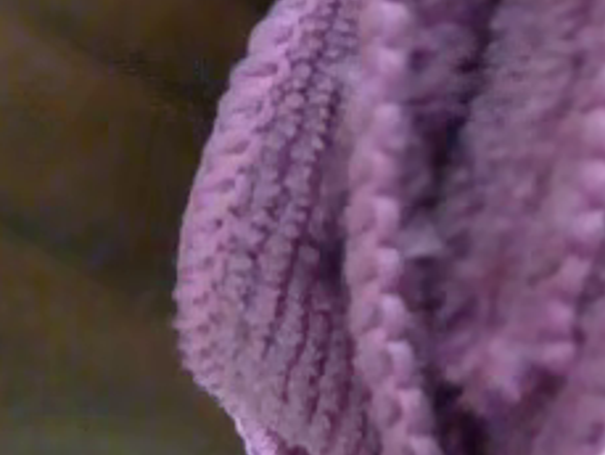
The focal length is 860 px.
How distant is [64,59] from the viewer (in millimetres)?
67

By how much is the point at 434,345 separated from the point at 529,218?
12mm

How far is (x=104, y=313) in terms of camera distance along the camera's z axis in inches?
3.13

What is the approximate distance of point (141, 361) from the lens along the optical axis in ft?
0.277

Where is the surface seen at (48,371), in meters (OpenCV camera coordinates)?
(-0.021, 0.012, 0.079)

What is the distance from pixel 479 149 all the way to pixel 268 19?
21 mm

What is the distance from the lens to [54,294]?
2.99 inches

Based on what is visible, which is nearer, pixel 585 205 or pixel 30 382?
pixel 585 205

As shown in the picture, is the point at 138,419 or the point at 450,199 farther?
the point at 138,419

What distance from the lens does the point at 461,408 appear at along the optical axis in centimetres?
6.3

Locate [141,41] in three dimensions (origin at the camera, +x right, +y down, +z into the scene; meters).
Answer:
(-0.012, -0.015, 0.070)

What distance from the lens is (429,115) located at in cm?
6.4

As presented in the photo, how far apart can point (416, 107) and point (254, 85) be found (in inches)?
0.56

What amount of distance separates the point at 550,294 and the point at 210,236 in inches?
1.12

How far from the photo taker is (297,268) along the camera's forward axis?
0.232 ft

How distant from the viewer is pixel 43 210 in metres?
0.072

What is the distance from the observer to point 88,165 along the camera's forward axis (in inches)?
2.85

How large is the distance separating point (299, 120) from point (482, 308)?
21 mm

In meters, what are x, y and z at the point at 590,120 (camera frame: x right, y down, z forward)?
(0.020, -0.007, 0.057)

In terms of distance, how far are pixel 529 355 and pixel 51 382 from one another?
4.3cm

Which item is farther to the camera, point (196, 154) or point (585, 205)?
point (196, 154)
